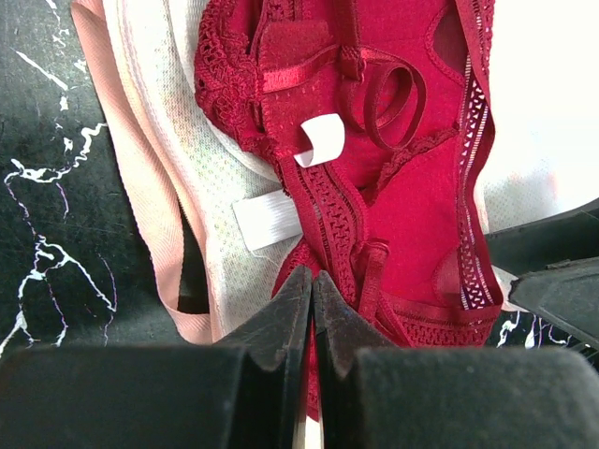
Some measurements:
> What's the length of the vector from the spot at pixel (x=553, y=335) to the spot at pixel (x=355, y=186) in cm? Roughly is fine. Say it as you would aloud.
Thirty centimetres.
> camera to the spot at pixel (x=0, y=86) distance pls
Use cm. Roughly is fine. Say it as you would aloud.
Fourteen centimetres.
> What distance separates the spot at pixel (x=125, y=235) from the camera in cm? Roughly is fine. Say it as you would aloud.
Seventeen centimetres.
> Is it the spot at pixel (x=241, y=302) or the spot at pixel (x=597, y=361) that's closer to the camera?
The spot at pixel (x=241, y=302).
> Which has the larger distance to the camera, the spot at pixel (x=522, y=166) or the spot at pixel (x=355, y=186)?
The spot at pixel (x=522, y=166).
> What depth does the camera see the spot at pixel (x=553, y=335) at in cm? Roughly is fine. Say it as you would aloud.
Thirty-six centimetres.
